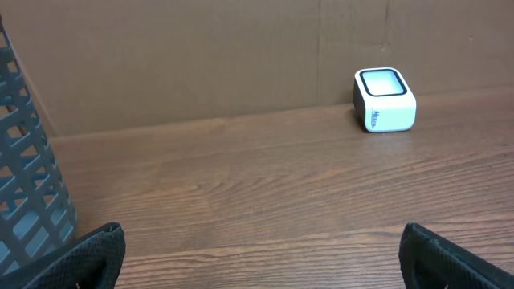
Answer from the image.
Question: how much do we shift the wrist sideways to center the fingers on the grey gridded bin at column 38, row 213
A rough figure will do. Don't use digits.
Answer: Left: twenty centimetres

